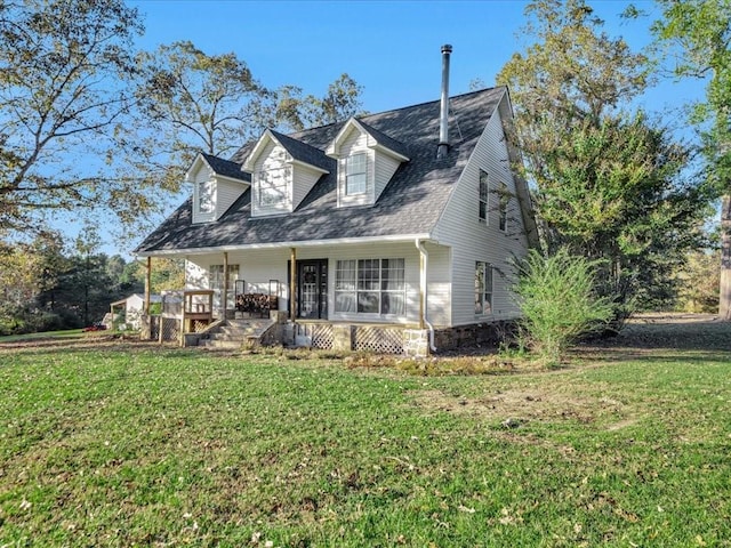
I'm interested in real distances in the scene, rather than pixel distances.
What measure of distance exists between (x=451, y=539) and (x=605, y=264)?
43.3 ft

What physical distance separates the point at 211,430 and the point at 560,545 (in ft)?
12.6

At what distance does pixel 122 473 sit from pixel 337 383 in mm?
3995

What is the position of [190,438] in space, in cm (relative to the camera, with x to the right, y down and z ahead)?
(-195, 184, 521)

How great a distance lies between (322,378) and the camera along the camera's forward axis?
27.7ft

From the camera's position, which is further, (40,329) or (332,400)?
(40,329)

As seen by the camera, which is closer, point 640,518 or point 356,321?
point 640,518

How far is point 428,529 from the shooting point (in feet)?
11.0

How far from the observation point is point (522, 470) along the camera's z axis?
4250 mm

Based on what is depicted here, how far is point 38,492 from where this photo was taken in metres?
4.16

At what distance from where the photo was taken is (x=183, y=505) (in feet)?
12.4

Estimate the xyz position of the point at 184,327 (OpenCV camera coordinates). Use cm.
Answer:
(-577, 169, 1490)

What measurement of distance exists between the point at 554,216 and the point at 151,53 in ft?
74.4

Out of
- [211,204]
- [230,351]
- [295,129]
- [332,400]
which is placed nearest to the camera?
[332,400]

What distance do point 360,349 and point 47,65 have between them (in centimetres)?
1372

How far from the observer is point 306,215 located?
1502cm

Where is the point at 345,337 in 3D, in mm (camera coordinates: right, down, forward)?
(-556, 1764, 13008)

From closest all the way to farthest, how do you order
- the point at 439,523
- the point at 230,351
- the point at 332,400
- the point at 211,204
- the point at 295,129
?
the point at 439,523 → the point at 332,400 → the point at 230,351 → the point at 211,204 → the point at 295,129

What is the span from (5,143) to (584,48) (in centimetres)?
2121

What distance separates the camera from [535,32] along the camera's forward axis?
2066 centimetres

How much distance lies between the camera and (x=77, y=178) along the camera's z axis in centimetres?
1725

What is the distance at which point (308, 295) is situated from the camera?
636 inches

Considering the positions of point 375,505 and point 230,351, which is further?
point 230,351
